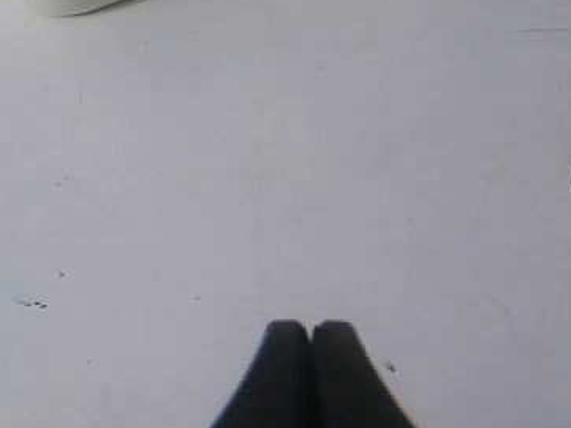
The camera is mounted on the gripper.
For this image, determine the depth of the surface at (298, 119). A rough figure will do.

About 37cm.

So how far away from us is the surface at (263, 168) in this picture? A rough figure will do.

Looks like 35cm.

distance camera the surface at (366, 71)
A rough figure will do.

Estimated at 39cm.

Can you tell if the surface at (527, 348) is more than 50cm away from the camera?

No.

